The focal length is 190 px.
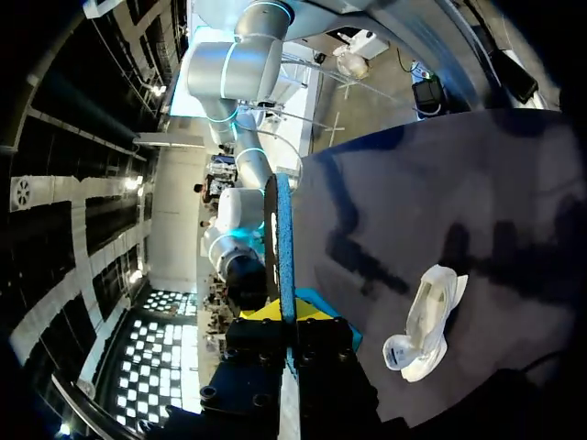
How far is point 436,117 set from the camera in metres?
0.33

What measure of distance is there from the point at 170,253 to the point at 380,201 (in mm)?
8044

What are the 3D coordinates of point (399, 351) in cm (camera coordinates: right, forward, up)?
(20.1, 26.3, -23.7)

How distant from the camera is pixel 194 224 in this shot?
6.79 m

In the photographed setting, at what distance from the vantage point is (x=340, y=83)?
6.484 ft

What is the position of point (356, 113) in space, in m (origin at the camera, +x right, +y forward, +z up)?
(0.679, 1.717, 1.171)

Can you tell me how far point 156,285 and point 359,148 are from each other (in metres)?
8.96

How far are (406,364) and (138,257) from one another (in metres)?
8.51

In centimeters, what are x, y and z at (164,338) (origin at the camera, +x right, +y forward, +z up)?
(-469.3, 510.3, -421.8)

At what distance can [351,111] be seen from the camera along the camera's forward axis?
5.842 ft

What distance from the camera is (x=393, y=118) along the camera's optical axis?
1.25 metres

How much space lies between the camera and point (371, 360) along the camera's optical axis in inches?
17.65

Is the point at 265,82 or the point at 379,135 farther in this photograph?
the point at 379,135

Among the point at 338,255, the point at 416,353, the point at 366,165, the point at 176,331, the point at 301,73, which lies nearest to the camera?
the point at 416,353

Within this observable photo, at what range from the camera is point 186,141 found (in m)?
5.33

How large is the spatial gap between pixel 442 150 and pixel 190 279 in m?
8.48

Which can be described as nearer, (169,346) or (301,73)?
(301,73)

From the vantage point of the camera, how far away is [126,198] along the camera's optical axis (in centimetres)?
464.8

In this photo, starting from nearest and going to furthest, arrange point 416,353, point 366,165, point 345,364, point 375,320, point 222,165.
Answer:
point 345,364, point 416,353, point 375,320, point 366,165, point 222,165

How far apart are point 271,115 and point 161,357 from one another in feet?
26.41

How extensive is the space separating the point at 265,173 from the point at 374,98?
166.4 cm

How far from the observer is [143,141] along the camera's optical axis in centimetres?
444.1

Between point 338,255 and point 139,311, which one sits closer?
point 338,255
